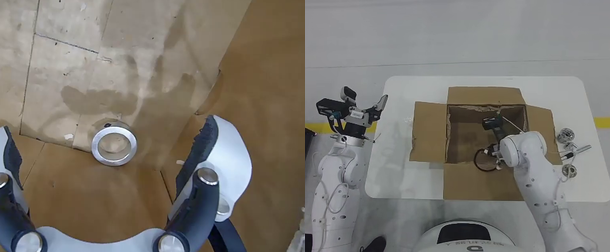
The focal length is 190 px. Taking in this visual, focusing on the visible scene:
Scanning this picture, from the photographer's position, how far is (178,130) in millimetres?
600

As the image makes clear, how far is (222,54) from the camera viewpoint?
20.63 inches

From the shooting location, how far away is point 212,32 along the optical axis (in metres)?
0.491

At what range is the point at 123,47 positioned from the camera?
1.494 ft

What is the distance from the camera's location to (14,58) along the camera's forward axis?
1.322 feet
